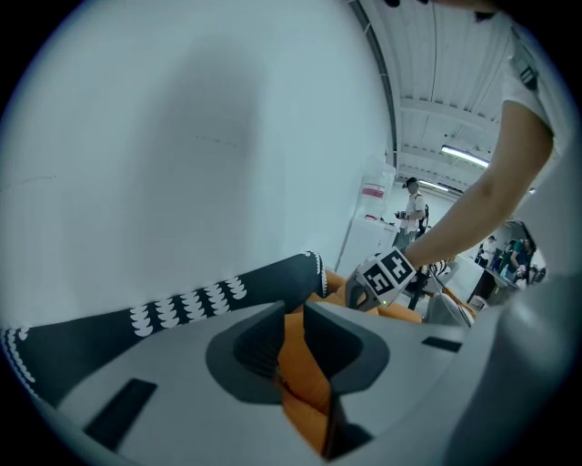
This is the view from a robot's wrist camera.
The camera is separated from pixel column 344, row 208 by 964 mm.
The real-world distance between pixel column 344, row 208 and pixel column 230, row 201 is approximately 841 mm.
As the crow flies, pixel column 266, row 183 to pixel column 165, row 231 is 296 mm.
Pixel column 388, row 277 and pixel column 232, row 172 are 395 mm apart.
Of pixel column 266, row 183 and pixel column 388, row 277, the more remote from the camera is pixel column 266, row 183.
The camera's distance to pixel column 338, row 265 is greater than its distance to pixel column 232, row 172 by 968 mm.
